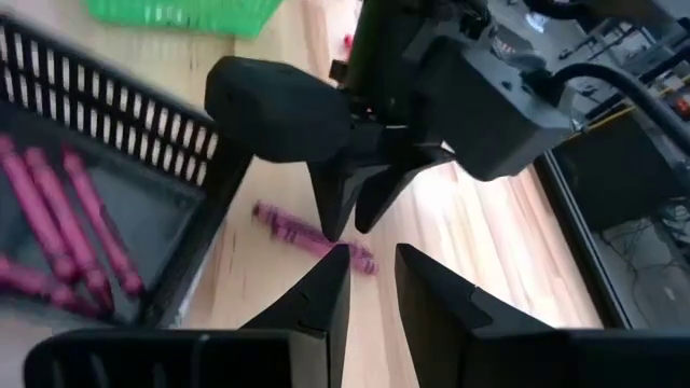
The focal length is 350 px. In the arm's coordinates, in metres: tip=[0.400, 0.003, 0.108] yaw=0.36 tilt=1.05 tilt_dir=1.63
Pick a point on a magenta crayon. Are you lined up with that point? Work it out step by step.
Magenta crayon: pixel (46, 179)
Where the gripper would land if lowered straight down: (267, 336)
Offset right in the image ≈ -0.125 m
Offset up in the image ≈ 0.059 m
Image right, in the arm's axes = (cos(yaw), sin(yaw)) = (cos(0.36), sin(0.36)) = (0.936, 0.352)
Image up, in the arm's axes = (-sin(yaw), cos(yaw)) = (-0.352, 0.936)
Move = offset right × image right + offset up × image up = -0.125 × (0.936, 0.352) + 0.059 × (-0.352, 0.936) = (-0.138, 0.011) m
Goal = tip + move = (0.400, 0.003) + (-0.138, 0.011) = (0.262, 0.014) m
Distance to move = √((-0.138)² + 0.011²) = 0.138 m
Lined up (within 0.02 m)? 0.138 ≥ 0.02, so no
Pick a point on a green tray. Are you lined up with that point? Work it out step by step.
Green tray: pixel (219, 16)
Where the gripper would land if lowered straight down: (267, 336)
Offset right in the image ≈ -0.079 m
Offset up in the image ≈ 0.230 m
Image right, in the arm's axes = (cos(yaw), sin(yaw)) = (cos(0.36), sin(0.36)) = (0.936, 0.352)
Image up, in the arm's axes = (-sin(yaw), cos(yaw)) = (-0.352, 0.936)
Move = offset right × image right + offset up × image up = -0.079 × (0.936, 0.352) + 0.230 × (-0.352, 0.936) = (-0.155, 0.187) m
Goal = tip + move = (0.400, 0.003) + (-0.155, 0.187) = (0.245, 0.190) m
Distance to move = √((-0.155)² + 0.187²) = 0.243 m
Lined up (within 0.02 m)? 0.243 ≥ 0.02, so no
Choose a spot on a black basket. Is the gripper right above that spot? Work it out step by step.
Black basket: pixel (72, 104)
Where the gripper would land if lowered straight down: (267, 336)
Offset right in the image ≈ -0.129 m
Offset up in the image ≈ 0.099 m
Image right, in the arm's axes = (cos(yaw), sin(yaw)) = (cos(0.36), sin(0.36)) = (0.936, 0.352)
Image up, in the arm's axes = (-sin(yaw), cos(yaw)) = (-0.352, 0.936)
Move = offset right × image right + offset up × image up = -0.129 × (0.936, 0.352) + 0.099 × (-0.352, 0.936) = (-0.156, 0.047) m
Goal = tip + move = (0.400, 0.003) + (-0.156, 0.047) = (0.244, 0.050) m
Distance to move = √((-0.156)² + 0.047²) = 0.163 m
Lined up (within 0.02 m)? 0.163 ≥ 0.02, so no
